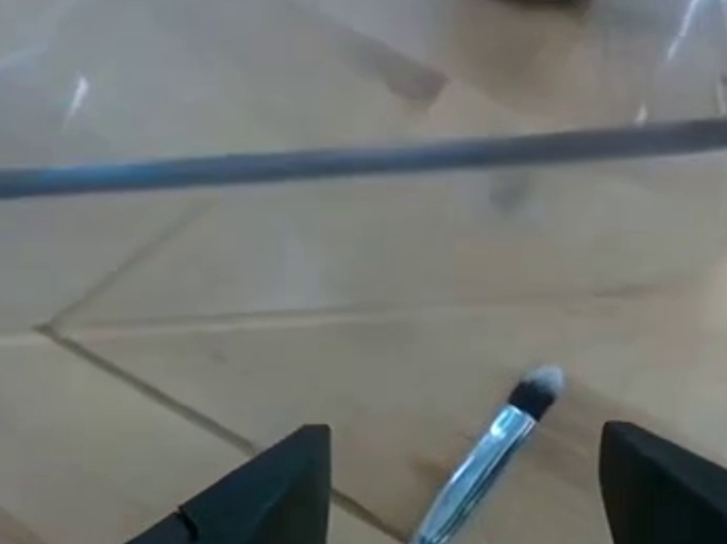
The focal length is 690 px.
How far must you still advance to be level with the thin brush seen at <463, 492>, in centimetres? 1.8
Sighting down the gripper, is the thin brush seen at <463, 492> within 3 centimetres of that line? Yes
